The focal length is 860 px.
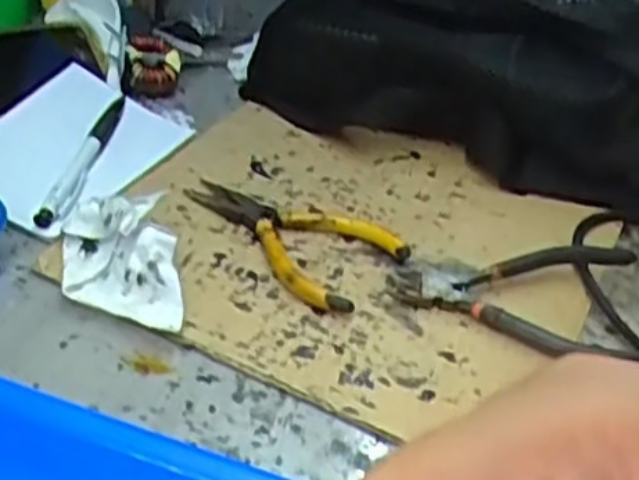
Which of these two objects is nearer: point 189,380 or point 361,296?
point 189,380

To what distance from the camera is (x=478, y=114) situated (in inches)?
20.83

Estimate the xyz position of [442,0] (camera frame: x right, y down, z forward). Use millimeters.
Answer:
(79, -153, 556)

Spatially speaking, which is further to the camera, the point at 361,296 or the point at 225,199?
the point at 225,199

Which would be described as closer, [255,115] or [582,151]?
[582,151]

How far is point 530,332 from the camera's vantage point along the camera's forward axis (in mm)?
418

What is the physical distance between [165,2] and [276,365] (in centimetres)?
40.7

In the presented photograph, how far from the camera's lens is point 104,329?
15.94 inches

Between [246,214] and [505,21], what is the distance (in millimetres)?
196

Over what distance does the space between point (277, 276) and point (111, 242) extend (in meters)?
0.086

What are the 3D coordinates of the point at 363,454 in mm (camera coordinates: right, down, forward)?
(19, 90, 362)

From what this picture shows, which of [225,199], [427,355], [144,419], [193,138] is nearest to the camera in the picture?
[144,419]

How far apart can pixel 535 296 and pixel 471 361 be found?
6.3 cm

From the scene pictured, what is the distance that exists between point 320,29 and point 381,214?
0.145 meters

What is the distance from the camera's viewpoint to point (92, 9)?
60.1 centimetres

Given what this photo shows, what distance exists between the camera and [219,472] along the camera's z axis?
0.317 meters

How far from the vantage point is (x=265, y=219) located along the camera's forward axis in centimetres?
46.1

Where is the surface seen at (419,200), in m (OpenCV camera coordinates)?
(0.059, -0.023, 0.512)

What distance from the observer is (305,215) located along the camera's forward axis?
47.5 centimetres

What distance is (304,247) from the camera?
46.5 cm

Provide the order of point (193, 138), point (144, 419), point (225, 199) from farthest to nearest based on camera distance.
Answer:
point (193, 138)
point (225, 199)
point (144, 419)

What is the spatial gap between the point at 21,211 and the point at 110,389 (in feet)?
0.438

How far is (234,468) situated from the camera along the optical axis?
318 millimetres
